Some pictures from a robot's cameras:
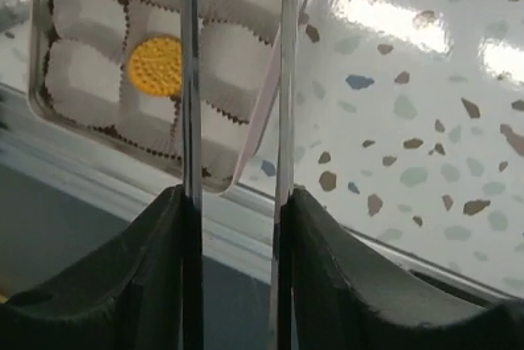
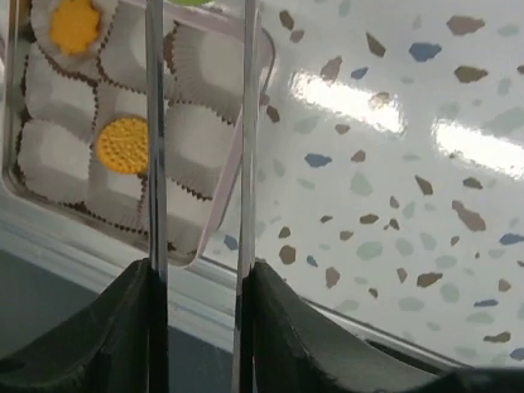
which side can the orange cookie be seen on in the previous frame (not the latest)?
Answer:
left
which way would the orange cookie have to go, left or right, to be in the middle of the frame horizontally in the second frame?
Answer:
right
